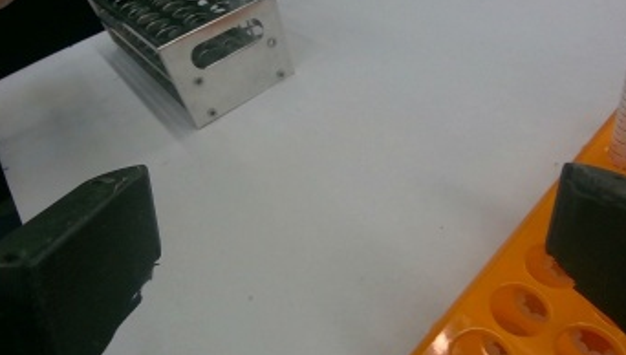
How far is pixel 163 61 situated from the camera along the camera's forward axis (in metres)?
0.290

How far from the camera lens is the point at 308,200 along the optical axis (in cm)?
25.3

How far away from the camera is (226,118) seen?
1.106 feet

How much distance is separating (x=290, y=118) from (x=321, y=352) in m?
0.187

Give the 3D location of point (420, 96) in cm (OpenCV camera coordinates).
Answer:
(8.2, -6.2, 30.2)

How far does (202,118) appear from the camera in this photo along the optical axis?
328 millimetres

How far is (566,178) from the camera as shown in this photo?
0.251 ft

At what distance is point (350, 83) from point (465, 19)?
134mm

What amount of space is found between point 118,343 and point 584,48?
374 millimetres

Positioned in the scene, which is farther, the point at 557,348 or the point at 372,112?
the point at 372,112

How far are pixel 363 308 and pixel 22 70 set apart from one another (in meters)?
0.530

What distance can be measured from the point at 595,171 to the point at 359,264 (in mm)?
149

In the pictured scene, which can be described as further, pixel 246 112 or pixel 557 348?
pixel 246 112

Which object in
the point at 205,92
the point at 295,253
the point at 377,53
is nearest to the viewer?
the point at 295,253

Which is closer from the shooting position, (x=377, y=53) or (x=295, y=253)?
(x=295, y=253)

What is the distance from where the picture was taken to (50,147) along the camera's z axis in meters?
0.366

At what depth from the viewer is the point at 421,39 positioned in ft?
1.173

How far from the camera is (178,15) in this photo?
318 millimetres

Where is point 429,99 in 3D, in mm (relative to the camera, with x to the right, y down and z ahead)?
(87, -58, 297)

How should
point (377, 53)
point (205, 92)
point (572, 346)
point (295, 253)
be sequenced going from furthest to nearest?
point (377, 53), point (205, 92), point (295, 253), point (572, 346)

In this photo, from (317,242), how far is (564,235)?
0.525 ft

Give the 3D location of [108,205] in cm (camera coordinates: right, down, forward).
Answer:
(-3.7, 0.5, 7.2)

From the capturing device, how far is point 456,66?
1.046ft
